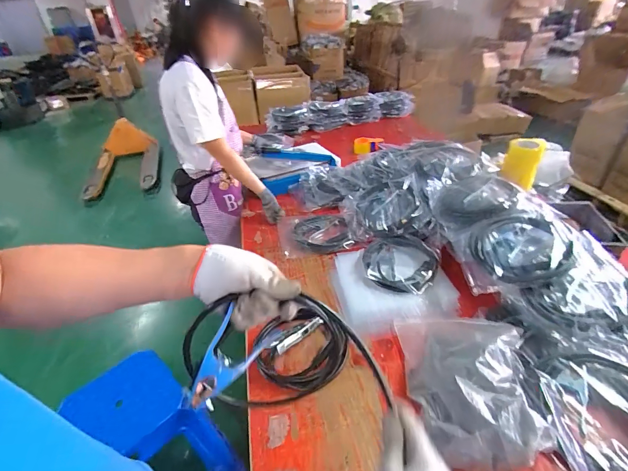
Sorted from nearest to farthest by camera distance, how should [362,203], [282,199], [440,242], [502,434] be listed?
[502,434], [440,242], [362,203], [282,199]

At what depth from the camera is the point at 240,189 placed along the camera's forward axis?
135.1 cm

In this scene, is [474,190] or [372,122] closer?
[474,190]

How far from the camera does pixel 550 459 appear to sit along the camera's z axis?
1.970ft

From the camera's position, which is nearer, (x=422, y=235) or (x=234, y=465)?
(x=422, y=235)

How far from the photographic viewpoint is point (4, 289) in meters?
0.367

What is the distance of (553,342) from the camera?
2.493 feet

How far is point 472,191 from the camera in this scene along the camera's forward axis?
3.527ft

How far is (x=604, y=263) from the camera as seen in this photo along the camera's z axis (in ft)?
2.704

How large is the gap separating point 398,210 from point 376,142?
2.399ft

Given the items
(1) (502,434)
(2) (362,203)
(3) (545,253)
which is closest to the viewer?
(1) (502,434)

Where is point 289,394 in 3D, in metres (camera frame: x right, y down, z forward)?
(-0.056, 0.356, 0.742)

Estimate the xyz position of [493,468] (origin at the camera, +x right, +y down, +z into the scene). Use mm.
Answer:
(316, 412, 583)

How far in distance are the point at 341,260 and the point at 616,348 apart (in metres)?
0.703

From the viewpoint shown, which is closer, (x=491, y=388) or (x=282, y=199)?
(x=491, y=388)

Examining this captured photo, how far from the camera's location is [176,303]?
5.847ft

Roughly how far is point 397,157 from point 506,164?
15.95 inches

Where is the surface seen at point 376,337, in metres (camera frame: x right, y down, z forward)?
(0.163, 0.264, 0.858)

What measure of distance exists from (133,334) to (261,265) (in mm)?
1694

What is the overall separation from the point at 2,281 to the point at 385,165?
1240 millimetres

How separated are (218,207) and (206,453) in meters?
0.886

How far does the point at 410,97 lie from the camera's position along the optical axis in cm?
238.2

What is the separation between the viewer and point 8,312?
37.6 centimetres
